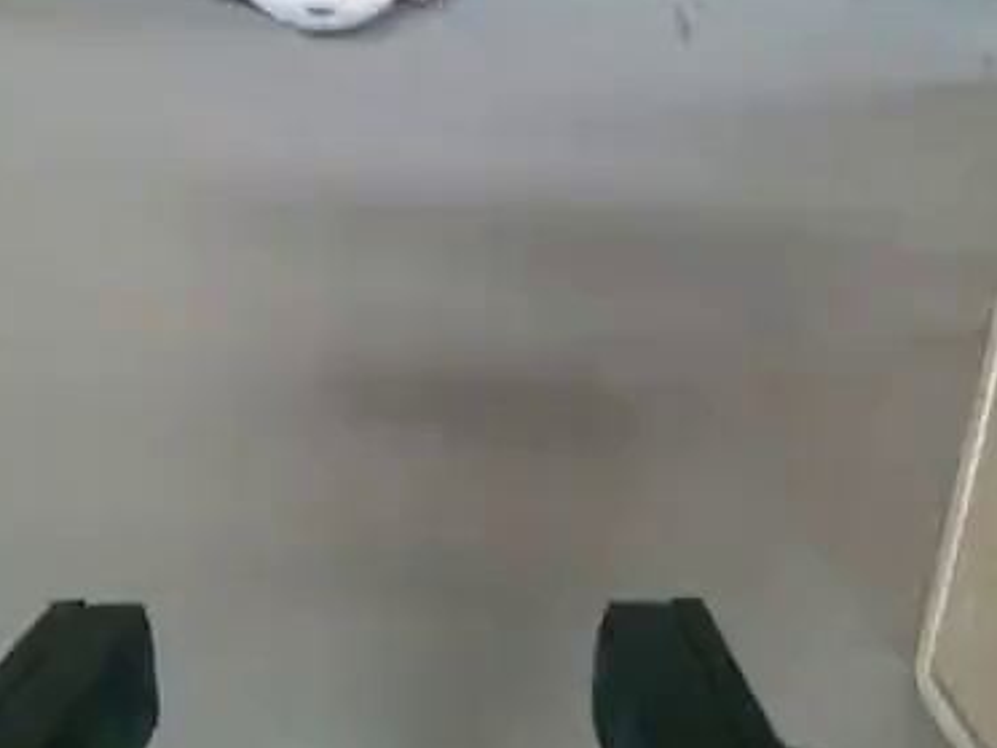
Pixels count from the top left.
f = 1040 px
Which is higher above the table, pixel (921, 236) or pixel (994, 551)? pixel (994, 551)
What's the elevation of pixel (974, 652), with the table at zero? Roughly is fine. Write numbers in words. four centimetres
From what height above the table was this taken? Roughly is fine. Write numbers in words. fifty-two centimetres
